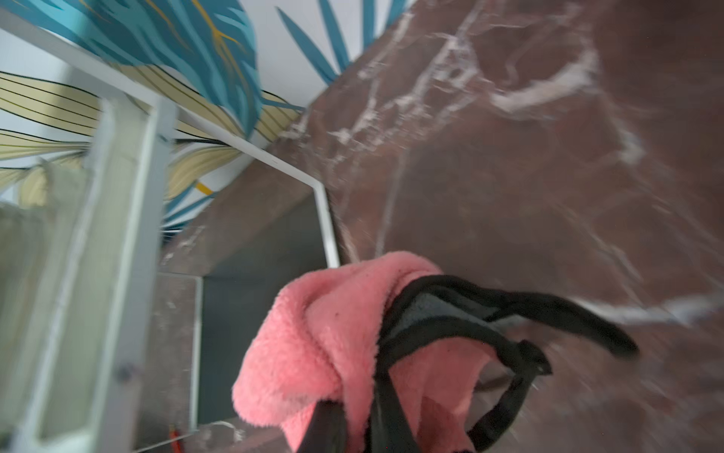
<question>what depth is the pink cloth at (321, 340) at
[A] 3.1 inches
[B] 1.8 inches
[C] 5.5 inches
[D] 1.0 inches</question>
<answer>A</answer>
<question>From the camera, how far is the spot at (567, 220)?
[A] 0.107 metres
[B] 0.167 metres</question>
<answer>B</answer>
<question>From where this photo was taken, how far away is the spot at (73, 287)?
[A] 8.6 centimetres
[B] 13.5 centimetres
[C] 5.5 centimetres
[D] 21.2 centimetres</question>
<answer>B</answer>
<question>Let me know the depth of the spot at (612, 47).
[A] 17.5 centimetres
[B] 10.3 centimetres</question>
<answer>A</answer>
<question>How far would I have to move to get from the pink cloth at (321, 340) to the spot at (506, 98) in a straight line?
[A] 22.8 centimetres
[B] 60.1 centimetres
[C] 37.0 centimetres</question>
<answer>A</answer>
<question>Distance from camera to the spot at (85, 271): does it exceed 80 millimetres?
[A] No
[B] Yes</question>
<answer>B</answer>
